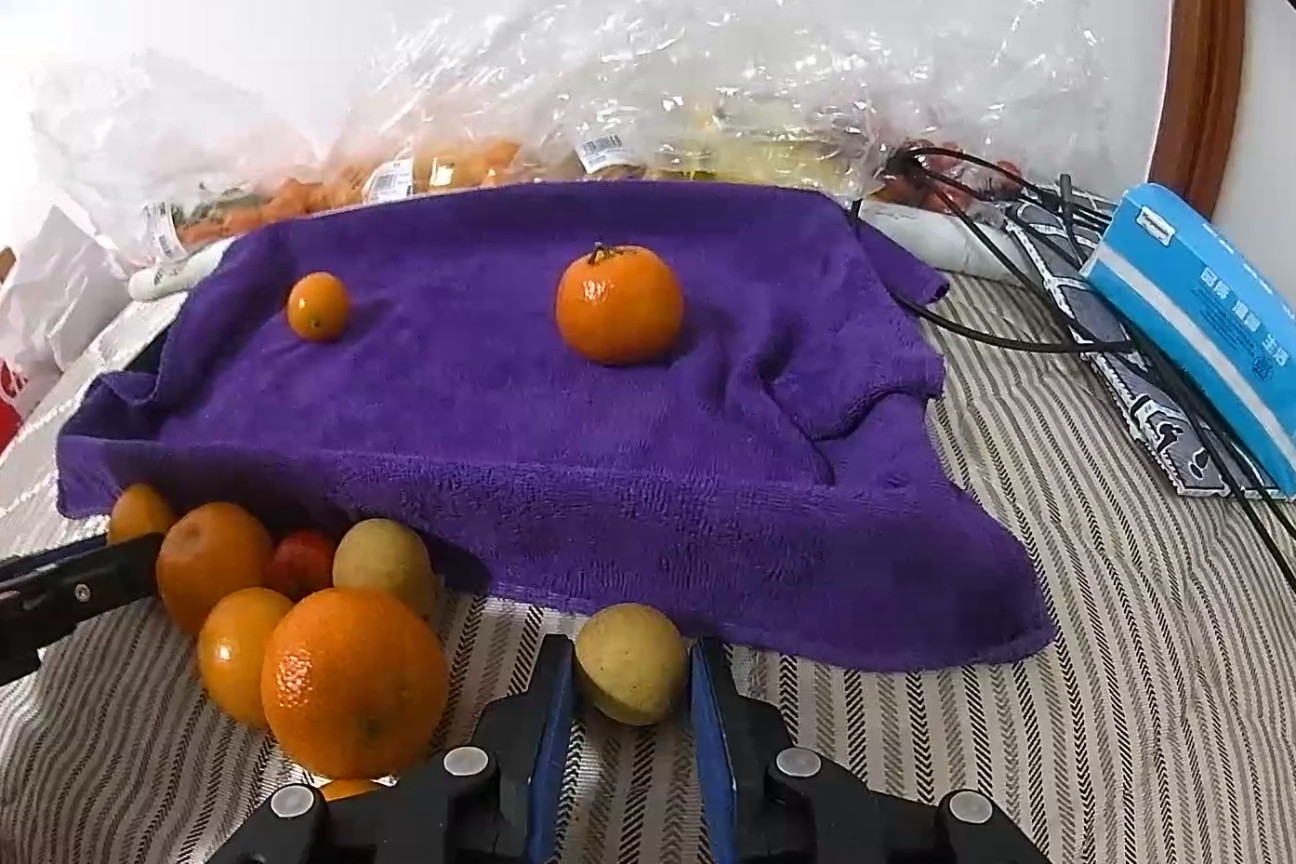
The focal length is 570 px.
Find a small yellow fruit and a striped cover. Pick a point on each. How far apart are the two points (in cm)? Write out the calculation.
Small yellow fruit: at (631, 663), depth ≈ 10.9 cm
Striped cover: at (1087, 712), depth ≈ 10.7 cm
Gap in the image plane ≈ 12.2 cm
Depth gap = 10.9 − 10.7 = 0.2 cm
Straight-line distance = √(gap in the image plane² + depth gap²) = √(12.2² + 0.2²) = 12.2 cm
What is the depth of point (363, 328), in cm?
23.7
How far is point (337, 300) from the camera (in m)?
0.224
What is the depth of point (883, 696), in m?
0.121
